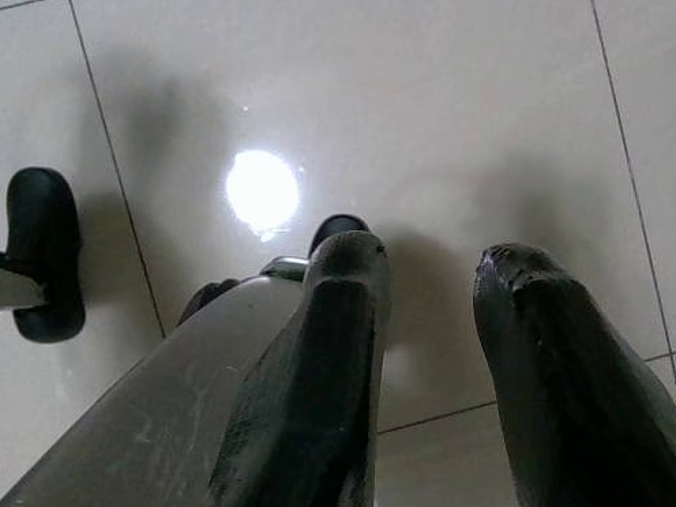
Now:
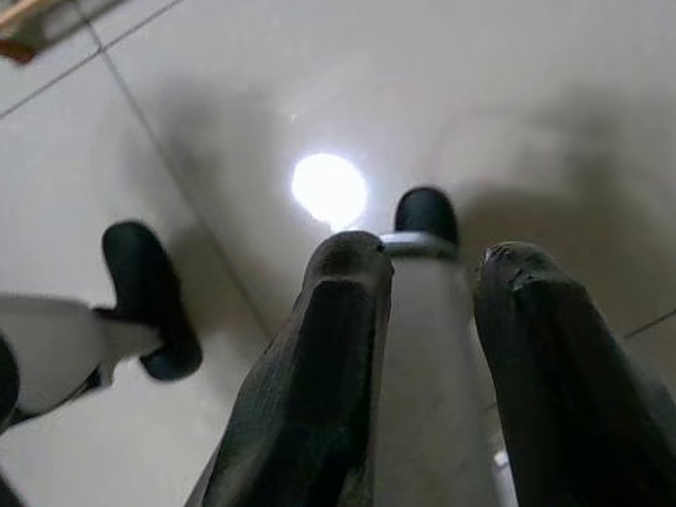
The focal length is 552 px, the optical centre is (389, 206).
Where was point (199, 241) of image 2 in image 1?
[114, 210]
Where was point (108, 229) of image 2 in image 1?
[21, 172]
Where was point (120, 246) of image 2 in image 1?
[29, 192]
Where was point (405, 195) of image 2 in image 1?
[330, 218]
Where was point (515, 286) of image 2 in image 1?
on the gripper
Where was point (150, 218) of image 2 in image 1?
[69, 173]
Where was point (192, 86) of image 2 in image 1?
[152, 56]
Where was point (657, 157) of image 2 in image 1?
[565, 243]
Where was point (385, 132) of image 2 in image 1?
[327, 153]
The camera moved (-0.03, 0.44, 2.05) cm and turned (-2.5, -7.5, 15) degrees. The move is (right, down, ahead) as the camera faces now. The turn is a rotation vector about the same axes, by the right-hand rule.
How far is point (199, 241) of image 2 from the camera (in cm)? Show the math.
Match in image 1: (114, 210)
Lens distortion: small
Corrected for the turn = (114, 210) rotated by (2.5, 7.5, -15) degrees = (205, 245)
Shift in x = 205 - 199 = 6 px, too small to triangulate
Depth ≈ 63.6 cm
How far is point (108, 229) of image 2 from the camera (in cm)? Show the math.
Match in image 1: (21, 172)
Lens distortion: small
Corrected for the turn = (21, 172) rotated by (2.5, 7.5, -15) degrees = (117, 232)
Shift in x = 117 - 108 = 9 px, too small to triangulate
Depth ≈ 62.0 cm
